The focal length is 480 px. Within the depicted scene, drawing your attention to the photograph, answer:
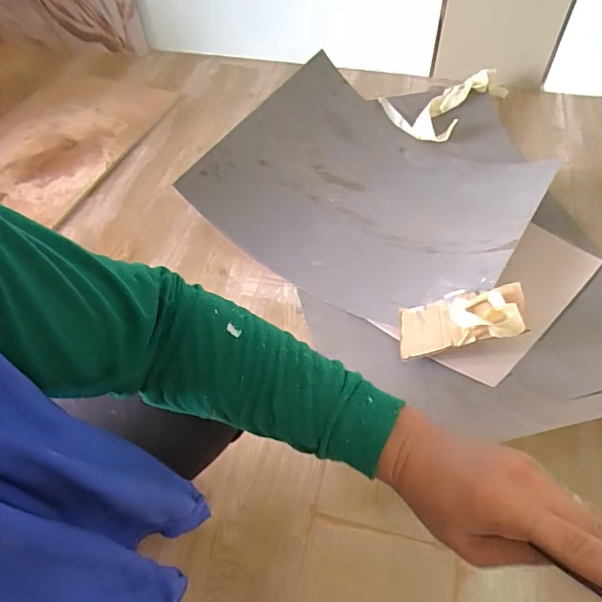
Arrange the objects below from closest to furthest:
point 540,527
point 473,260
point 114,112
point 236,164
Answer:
point 540,527 → point 473,260 → point 236,164 → point 114,112

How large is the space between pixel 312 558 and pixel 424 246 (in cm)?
60.5

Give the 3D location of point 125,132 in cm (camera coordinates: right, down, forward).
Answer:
(-47.7, -45.7, 131.1)

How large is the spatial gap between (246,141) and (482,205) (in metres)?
0.512

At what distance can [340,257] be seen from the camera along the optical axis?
39.27 inches

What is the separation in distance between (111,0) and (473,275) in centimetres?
139.4

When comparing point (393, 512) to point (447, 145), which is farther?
point (447, 145)

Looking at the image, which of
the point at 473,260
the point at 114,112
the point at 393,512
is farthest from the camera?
the point at 114,112

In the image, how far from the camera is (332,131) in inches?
43.99

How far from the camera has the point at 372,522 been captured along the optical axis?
2.242 ft

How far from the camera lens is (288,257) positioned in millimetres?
992

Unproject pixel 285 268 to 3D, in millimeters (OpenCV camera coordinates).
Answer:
(-31, -66, 981)

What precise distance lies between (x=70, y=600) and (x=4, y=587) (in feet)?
0.216

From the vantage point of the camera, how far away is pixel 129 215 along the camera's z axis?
3.699ft

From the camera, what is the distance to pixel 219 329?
376mm

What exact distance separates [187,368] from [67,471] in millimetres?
113

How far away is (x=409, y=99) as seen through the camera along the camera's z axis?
3.937ft

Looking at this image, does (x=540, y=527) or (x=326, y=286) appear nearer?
(x=540, y=527)

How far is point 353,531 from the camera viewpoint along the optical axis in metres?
0.680

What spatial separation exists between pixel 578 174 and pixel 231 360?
1.034 meters

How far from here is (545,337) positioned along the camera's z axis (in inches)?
32.46

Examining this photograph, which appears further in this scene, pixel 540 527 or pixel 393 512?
pixel 393 512

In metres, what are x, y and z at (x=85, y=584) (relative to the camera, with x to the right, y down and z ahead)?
(-0.134, 0.176, 0.301)
